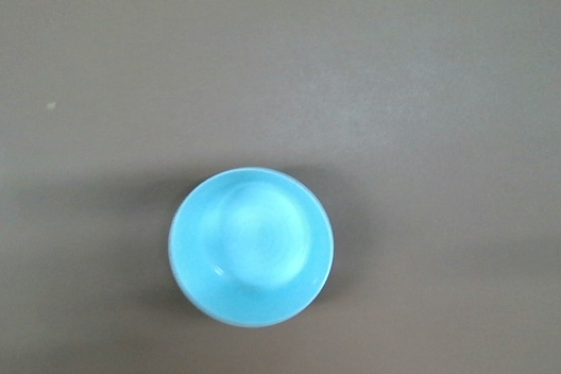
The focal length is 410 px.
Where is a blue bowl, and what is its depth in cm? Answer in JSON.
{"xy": [252, 247], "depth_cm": 34.8}
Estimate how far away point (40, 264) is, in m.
0.350
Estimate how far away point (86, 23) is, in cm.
30.8
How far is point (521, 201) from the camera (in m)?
0.344
